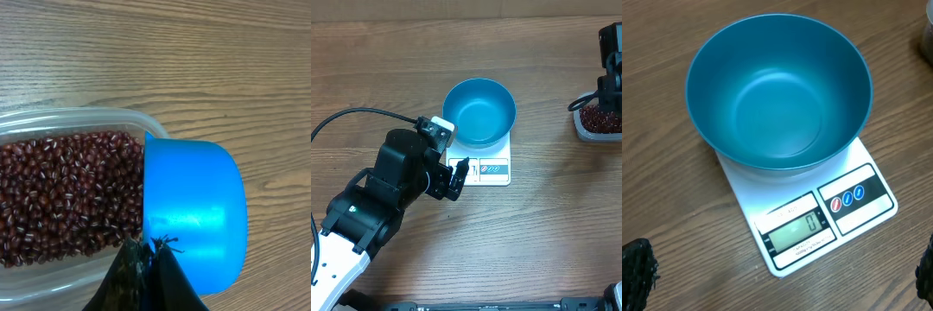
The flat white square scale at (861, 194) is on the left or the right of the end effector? right
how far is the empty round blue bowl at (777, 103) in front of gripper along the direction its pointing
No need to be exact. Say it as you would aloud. twenty-four centimetres
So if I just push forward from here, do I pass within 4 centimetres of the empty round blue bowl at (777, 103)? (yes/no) yes
